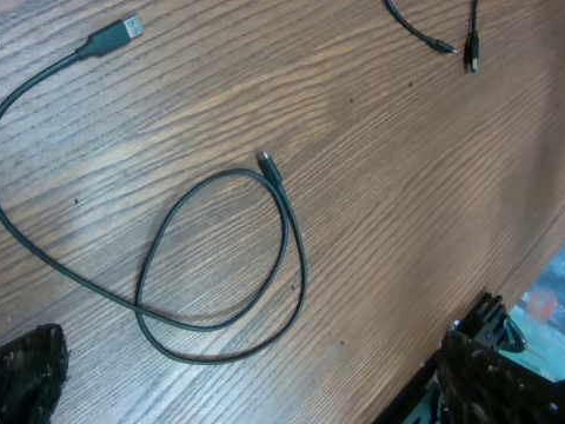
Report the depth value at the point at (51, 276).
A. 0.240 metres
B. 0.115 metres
A.
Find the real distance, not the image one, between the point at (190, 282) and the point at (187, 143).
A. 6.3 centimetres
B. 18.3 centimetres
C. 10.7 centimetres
C.
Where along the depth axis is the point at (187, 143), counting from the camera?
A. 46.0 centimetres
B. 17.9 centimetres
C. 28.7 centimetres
C.
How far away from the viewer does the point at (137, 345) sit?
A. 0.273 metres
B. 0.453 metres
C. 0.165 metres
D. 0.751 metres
A.
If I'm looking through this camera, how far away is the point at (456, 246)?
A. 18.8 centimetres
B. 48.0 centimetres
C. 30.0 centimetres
B.
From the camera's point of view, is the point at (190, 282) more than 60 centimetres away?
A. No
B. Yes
A.
